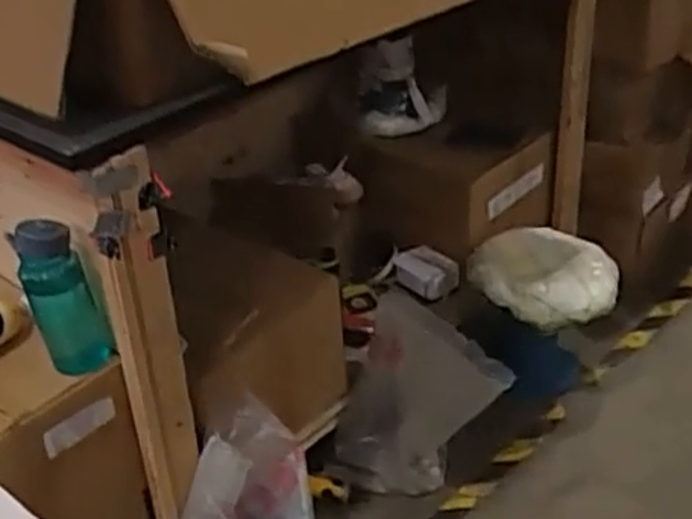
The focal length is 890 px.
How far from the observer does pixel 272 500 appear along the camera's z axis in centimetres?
143.5

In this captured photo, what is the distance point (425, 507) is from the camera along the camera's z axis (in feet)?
5.705

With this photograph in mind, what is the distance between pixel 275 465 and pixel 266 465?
0.015 m

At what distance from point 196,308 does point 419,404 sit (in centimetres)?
50.8

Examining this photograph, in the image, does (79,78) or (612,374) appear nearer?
(79,78)

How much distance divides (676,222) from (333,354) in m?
1.113

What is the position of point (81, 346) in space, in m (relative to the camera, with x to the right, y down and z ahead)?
(-0.368, 0.121, 1.225)

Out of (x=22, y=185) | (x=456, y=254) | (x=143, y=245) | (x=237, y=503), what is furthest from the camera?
(x=456, y=254)

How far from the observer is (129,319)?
4.014 feet

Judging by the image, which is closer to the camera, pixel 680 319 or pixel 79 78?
pixel 79 78

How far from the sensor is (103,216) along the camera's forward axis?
1.115 meters

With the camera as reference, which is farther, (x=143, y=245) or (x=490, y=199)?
(x=490, y=199)

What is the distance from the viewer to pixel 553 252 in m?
1.888

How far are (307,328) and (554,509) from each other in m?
0.653

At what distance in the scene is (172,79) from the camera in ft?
3.621

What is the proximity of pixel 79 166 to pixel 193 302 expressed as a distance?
844mm

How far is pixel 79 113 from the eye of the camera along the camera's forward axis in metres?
1.259

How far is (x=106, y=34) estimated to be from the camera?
1145mm

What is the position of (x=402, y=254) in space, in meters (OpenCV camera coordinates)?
(0.131, -0.012, 2.059)

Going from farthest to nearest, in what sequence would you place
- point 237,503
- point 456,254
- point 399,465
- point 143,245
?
point 456,254 > point 399,465 > point 237,503 > point 143,245

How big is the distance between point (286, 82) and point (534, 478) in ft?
3.725

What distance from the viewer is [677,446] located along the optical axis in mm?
1802

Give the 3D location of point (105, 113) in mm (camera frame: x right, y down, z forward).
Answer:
(-336, -205, 1234)
